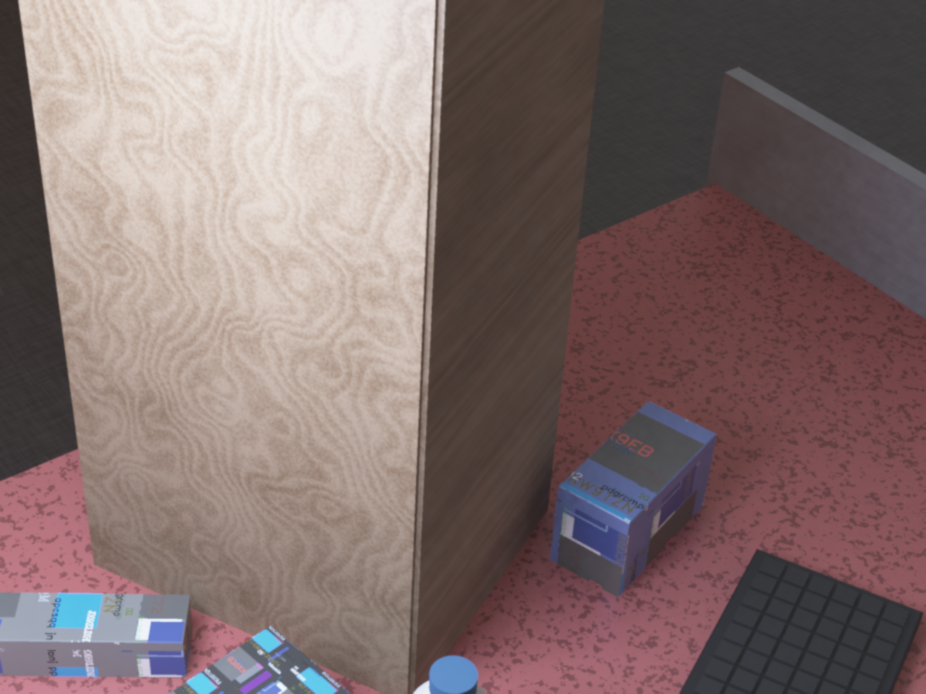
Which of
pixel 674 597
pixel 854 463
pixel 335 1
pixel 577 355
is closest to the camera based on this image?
pixel 335 1

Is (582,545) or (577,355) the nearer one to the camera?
(582,545)

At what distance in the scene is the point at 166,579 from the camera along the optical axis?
117.7cm

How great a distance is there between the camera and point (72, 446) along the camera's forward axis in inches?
87.22

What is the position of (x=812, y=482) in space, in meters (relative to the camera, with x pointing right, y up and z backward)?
(0.284, -0.110, -1.320)

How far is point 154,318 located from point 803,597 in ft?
1.701

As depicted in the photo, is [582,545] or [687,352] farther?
[687,352]

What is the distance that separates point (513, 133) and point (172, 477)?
353 millimetres

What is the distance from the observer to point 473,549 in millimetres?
1134

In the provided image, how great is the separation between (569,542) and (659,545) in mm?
76

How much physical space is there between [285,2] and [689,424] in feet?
1.788

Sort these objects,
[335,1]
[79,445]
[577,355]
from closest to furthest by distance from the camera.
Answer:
[335,1] < [79,445] < [577,355]

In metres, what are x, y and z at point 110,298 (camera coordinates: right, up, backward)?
(-0.224, 0.031, -1.032)

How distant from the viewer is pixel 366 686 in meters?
1.133

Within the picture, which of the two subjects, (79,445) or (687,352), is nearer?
(79,445)

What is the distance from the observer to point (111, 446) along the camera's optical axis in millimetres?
1119

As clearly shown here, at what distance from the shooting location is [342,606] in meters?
1.096

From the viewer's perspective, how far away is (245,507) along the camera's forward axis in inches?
42.77

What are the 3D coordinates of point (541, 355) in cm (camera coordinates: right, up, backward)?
(5.5, -0.6, -113.1)

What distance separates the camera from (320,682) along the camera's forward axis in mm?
1036

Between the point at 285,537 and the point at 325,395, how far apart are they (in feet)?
0.462

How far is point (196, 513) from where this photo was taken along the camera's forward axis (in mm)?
1116

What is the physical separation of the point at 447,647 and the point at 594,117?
1.948 m
